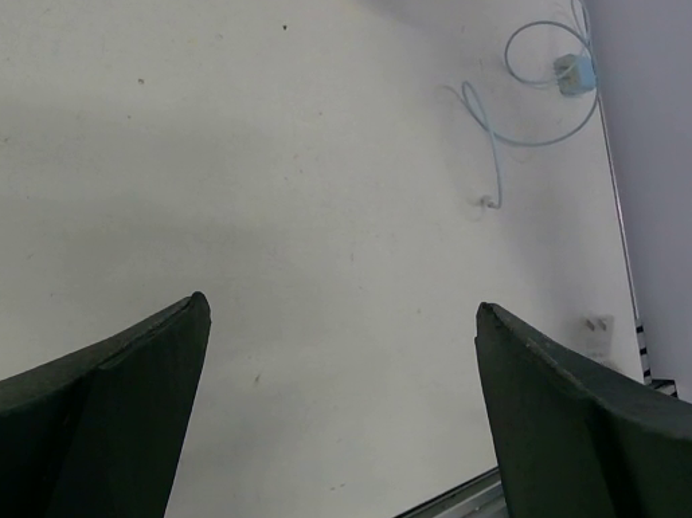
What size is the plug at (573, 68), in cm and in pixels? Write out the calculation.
True span ~ 4.9 cm
Endpoints: (570, 53), (580, 94)
Apparent span = sqrt((580 - 570)**2 + (94 - 53)**2) = 42 px
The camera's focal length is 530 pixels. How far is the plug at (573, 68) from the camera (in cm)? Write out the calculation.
Distance = focal length * true span / apparent span = 530 * 4.9 / 42 = 61.8 cm
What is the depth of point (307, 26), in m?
0.375
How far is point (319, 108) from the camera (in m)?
0.370
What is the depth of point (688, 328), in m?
0.701
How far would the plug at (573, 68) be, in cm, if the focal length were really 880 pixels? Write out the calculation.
Distance = focal length * true span / apparent span = 880 * 4.9 / 42 = 102.7 cm
